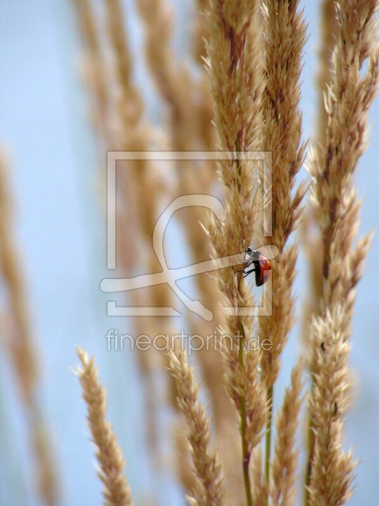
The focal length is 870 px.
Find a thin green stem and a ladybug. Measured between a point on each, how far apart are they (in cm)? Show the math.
Thin green stem: pixel (268, 433), depth ≈ 16.6 cm
Ladybug: pixel (257, 266), depth ≈ 16.5 cm
Offset across the image ≈ 3.2 cm
Depth offset = 16.6 - 16.5 = 0.1 cm
Straight-line distance = √(offset across the image² + depth offset²) = √(3.2² + 0.1²) = 3.2 cm
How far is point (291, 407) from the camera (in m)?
0.17
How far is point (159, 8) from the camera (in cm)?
22.4
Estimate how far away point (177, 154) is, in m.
0.22
